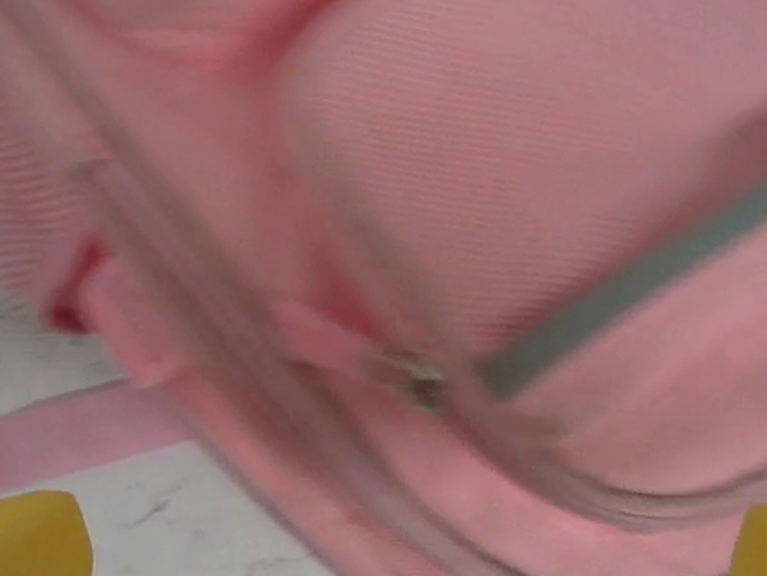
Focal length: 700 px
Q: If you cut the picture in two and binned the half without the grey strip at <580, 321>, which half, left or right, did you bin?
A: left
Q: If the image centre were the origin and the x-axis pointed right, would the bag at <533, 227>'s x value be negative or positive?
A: positive
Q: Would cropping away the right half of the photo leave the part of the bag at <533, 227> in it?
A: no
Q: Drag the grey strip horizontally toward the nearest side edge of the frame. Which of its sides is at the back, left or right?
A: left
